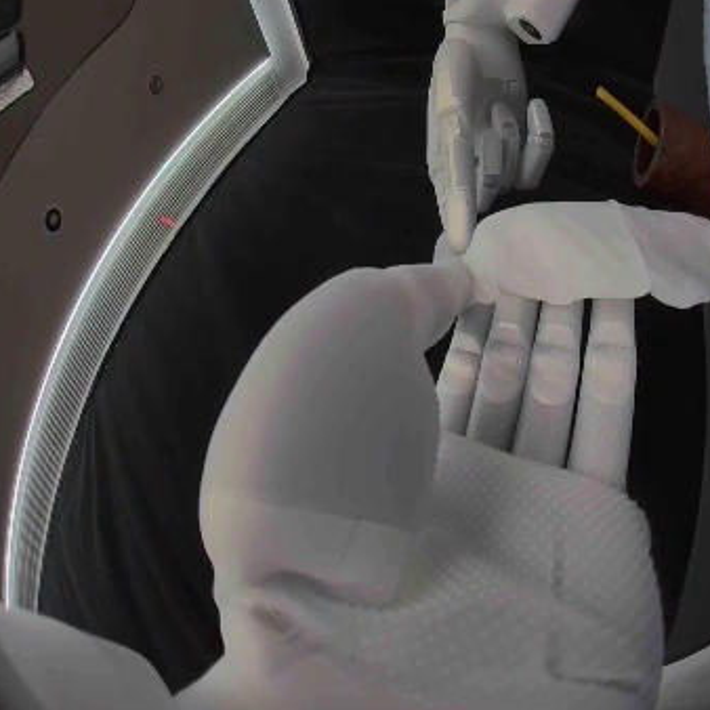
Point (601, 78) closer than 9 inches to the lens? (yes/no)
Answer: No
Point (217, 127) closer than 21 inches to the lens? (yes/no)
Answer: No
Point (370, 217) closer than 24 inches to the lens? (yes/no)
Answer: No
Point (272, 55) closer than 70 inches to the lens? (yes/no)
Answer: Yes
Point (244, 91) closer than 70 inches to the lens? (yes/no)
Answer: Yes
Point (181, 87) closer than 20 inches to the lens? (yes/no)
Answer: No
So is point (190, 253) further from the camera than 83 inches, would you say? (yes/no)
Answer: No
